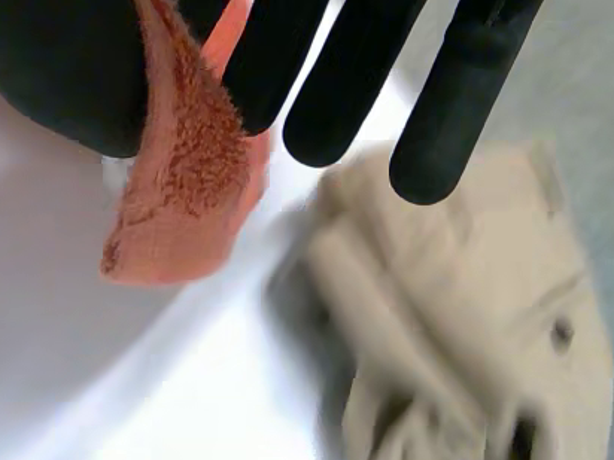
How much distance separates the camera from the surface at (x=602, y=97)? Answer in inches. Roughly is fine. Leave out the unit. 24
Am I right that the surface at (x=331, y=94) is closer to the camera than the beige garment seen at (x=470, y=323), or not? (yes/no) yes
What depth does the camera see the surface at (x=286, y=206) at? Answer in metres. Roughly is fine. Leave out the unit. 0.37
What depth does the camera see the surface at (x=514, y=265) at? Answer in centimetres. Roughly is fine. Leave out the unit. 35
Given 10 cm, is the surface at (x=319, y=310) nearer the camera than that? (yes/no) no
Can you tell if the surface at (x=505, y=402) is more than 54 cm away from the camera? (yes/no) no
